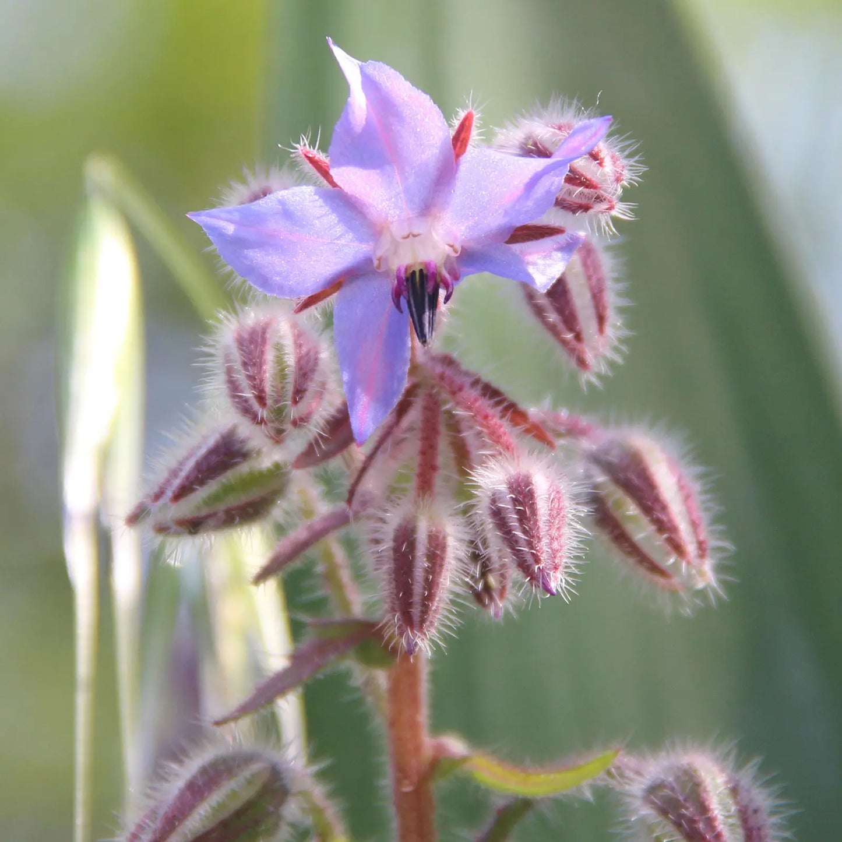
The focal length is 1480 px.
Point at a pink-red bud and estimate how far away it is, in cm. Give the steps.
Location: (651, 510)
Endpoints: (603, 433), (698, 589)
Apparent size = sqrt((698 - 603)**2 + (589 - 433)**2) = 183 px
Physical size ~ 1.3 cm
Distance = focal length * physical size / apparent size = 1480 * 1.3 / 183 = 10.5 cm
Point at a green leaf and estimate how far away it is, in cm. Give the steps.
Location: (520, 773)
Endpoints: (435, 764), (603, 771)
Apparent size = sqrt((603 - 435)**2 + (771 - 764)**2) = 168 px
Physical size ~ 1.2 cm
Distance = focal length * physical size / apparent size = 1480 * 1.2 / 168 = 10.6 cm
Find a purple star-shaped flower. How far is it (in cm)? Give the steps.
Location: (398, 229)
Endpoints: (270, 293), (607, 118)
Apparent size = sqrt((607 - 270)**2 + (293 - 118)**2) = 380 px
Physical size ~ 2.5 cm
Distance = focal length * physical size / apparent size = 1480 * 2.5 / 380 = 9.7 cm
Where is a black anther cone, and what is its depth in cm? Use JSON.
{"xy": [422, 305], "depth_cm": 9.8}
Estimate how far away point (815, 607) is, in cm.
13.6
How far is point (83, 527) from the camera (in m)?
0.112
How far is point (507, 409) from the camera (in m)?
0.105
